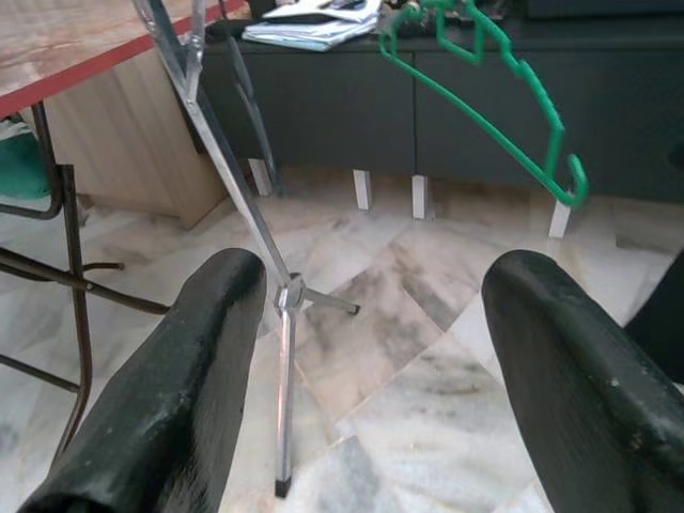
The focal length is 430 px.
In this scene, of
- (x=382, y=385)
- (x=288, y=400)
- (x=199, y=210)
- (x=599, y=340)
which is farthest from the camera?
(x=199, y=210)

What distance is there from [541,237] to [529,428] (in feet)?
3.95

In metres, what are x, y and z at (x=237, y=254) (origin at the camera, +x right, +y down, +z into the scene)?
(-0.033, -0.001, 0.134)

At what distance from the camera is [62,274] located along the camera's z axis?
75.3 centimetres

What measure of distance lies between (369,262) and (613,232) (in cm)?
66.1

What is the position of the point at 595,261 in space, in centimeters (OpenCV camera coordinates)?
(64.3, 0.9, 107.6)

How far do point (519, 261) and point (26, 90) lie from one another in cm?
57.5

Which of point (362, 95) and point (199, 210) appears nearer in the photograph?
point (362, 95)

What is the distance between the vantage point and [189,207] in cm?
138.8

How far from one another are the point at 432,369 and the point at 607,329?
2.953 ft

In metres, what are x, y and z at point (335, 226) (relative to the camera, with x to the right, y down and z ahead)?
(-0.022, -0.098, 1.329)

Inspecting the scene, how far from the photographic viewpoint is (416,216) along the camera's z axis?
130.1cm

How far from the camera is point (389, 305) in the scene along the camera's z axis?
107.0 cm

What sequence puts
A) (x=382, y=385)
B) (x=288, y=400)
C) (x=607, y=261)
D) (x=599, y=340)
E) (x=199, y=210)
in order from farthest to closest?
1. (x=199, y=210)
2. (x=607, y=261)
3. (x=382, y=385)
4. (x=288, y=400)
5. (x=599, y=340)

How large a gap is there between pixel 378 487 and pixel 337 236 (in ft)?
2.34

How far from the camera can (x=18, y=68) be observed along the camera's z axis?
496 mm

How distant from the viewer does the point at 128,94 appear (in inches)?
45.18

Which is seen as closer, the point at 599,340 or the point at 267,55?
the point at 599,340

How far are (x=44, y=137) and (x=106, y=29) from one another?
286 millimetres

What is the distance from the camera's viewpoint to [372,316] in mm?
1052

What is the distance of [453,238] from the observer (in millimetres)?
1216

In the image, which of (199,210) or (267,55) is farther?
(199,210)

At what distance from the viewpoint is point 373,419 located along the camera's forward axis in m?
0.86
